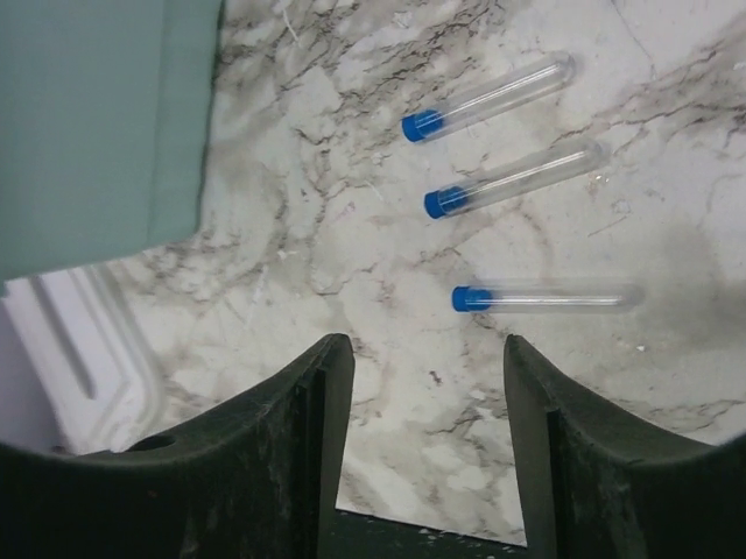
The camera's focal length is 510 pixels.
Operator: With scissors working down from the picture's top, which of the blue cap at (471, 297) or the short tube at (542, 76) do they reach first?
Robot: the short tube
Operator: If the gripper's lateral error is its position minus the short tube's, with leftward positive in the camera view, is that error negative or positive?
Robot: positive
